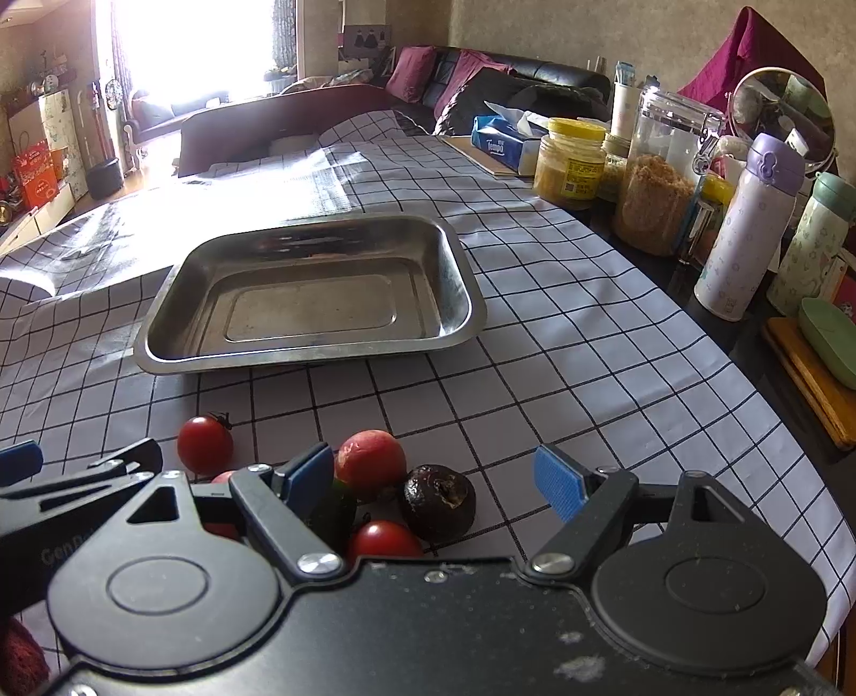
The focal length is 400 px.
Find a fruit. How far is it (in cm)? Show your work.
Location: (369, 464)
Opposite edges: (355, 434), (381, 489)
Size in pixels = sqrt((381 - 355)^2 + (489 - 434)^2) = 61 px
True size: about 2.9 cm
Distance = focal length * true size / size in pixels = 400 * 2.9 / 61 = 19.0 cm
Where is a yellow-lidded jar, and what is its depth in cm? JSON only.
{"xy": [570, 164], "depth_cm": 42.3}
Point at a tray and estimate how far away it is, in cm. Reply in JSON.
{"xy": [300, 354], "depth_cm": 22.5}
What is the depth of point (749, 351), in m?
0.299
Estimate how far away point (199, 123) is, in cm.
63.4
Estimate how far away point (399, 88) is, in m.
2.824
